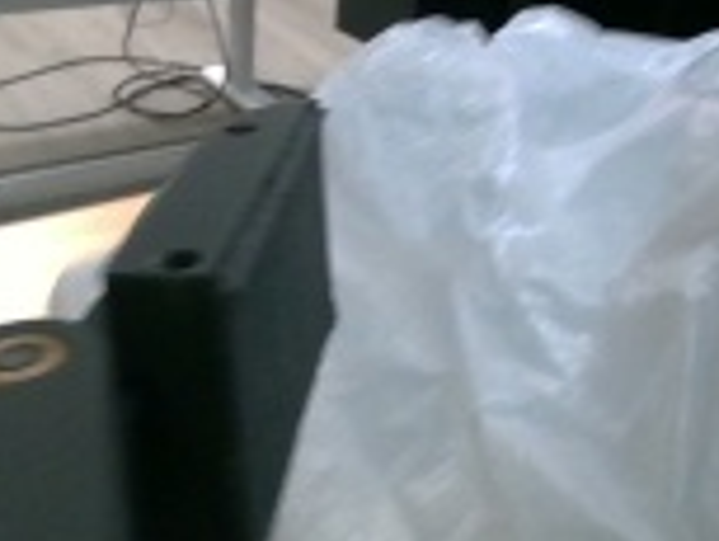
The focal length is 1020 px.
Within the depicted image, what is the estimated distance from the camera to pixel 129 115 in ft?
7.429

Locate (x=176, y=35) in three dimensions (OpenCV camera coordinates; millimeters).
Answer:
(-454, -599, 2658)

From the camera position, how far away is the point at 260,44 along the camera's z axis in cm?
267.2

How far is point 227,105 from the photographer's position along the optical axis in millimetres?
2316

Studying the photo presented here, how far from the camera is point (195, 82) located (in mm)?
2408

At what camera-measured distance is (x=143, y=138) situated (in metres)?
2.169

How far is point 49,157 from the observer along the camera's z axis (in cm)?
208.0

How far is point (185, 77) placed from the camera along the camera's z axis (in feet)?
7.907

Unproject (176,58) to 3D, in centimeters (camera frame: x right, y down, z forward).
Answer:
(-43.0, -51.1, 251.9)

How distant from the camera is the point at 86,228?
0.645m

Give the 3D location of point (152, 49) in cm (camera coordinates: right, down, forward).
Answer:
(-49.4, -54.3, 256.8)

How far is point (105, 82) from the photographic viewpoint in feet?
7.853
